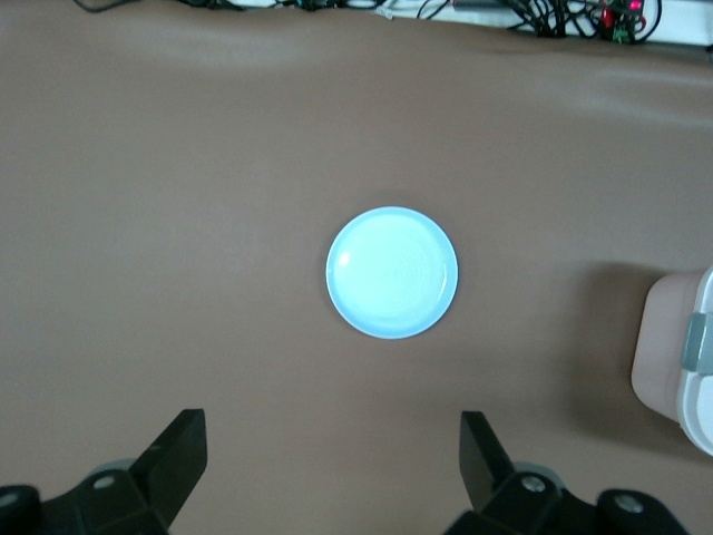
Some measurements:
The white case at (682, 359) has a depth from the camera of 47cm.
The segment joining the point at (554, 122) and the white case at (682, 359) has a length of 36cm.
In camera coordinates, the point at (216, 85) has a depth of 65cm.
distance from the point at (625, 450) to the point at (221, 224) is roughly 67cm
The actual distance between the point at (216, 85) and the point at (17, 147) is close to 32cm.
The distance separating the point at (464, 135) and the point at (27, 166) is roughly 66cm.
